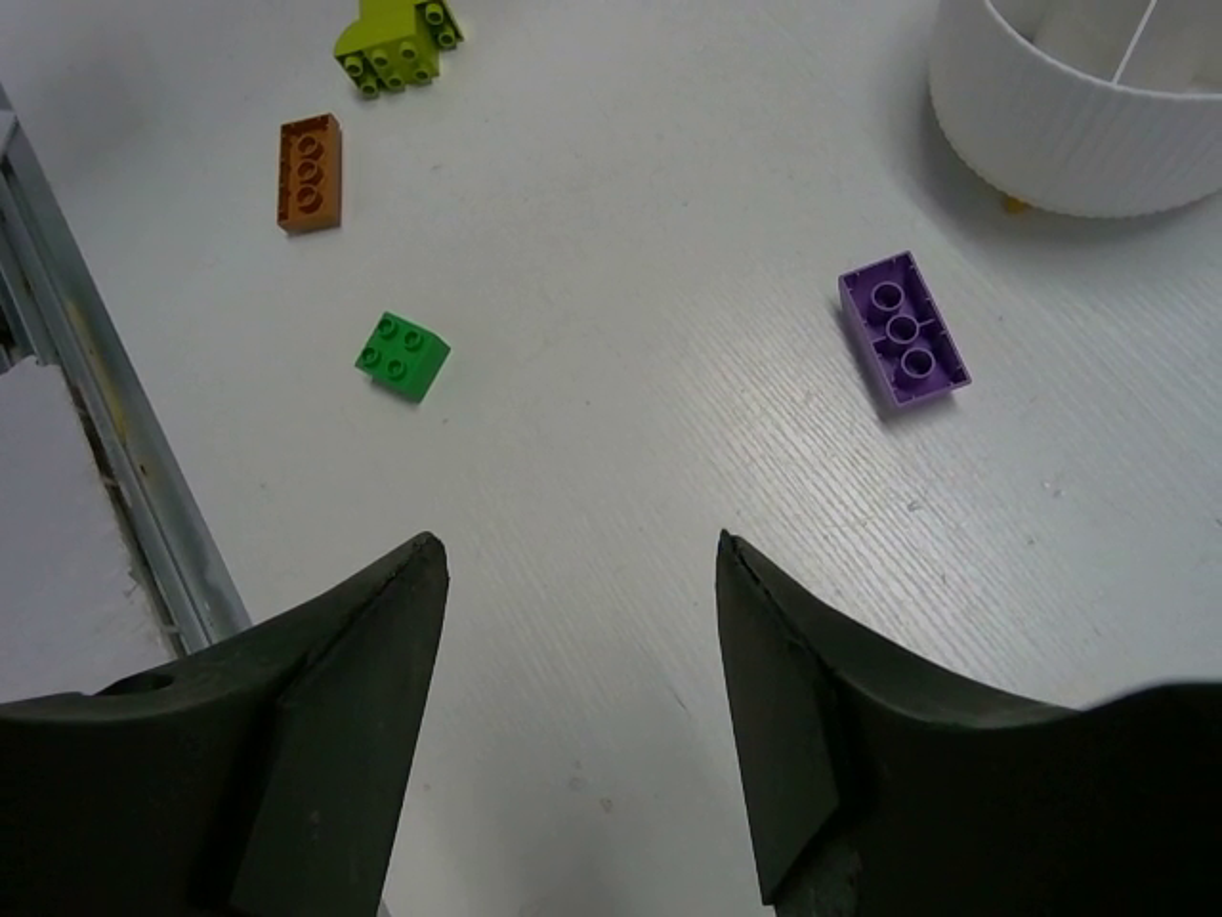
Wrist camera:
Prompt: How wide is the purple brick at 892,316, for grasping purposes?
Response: 3.5 centimeters.

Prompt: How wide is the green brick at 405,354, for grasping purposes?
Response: 3.6 centimeters.

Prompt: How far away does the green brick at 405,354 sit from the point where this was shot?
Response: 36.2 centimeters.

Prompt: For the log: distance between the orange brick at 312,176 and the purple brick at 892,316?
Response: 31.1 centimeters.

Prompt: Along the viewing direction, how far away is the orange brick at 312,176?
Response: 40.5 centimeters.

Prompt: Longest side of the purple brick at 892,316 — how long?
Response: 6.3 centimeters.

